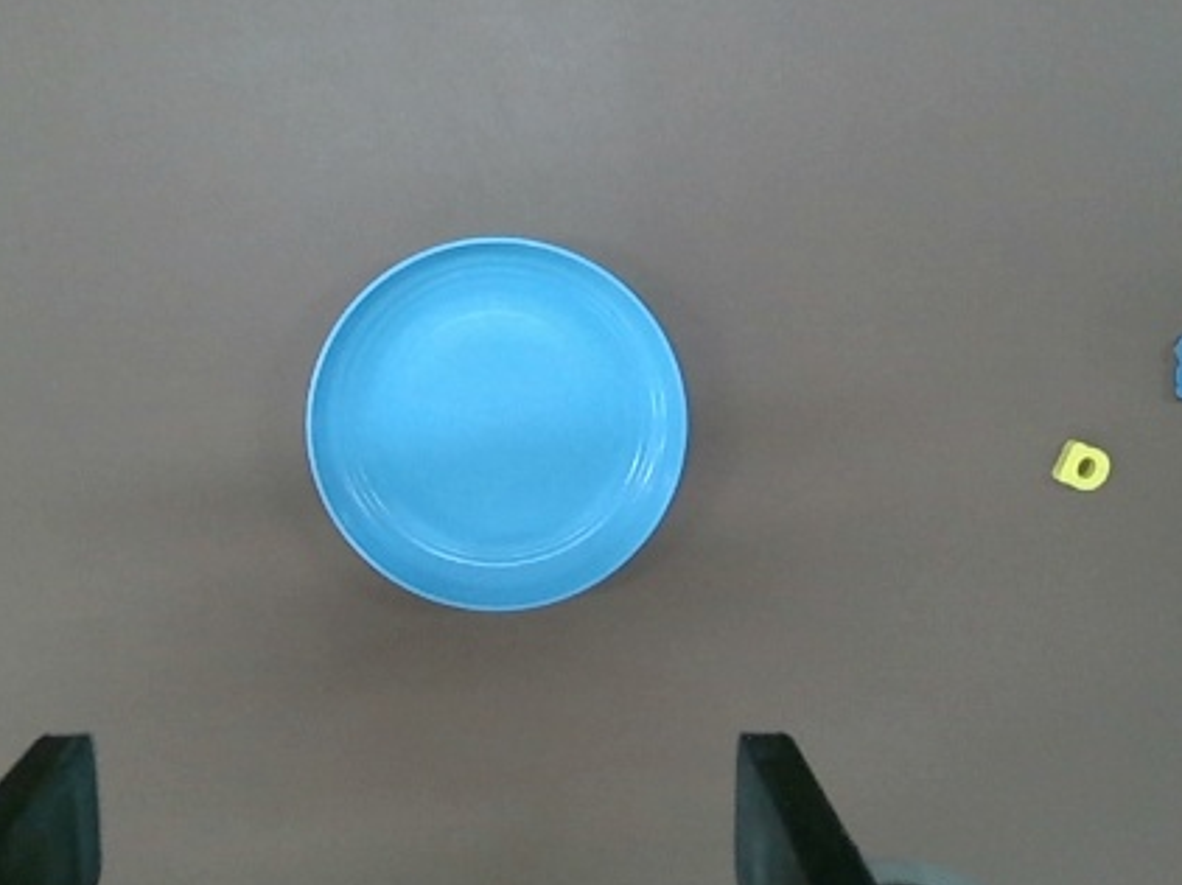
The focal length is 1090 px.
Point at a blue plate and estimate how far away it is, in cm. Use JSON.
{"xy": [494, 418], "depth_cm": 58.3}
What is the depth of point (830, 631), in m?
0.60
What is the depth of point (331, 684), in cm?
60.6
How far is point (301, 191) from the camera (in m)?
0.57
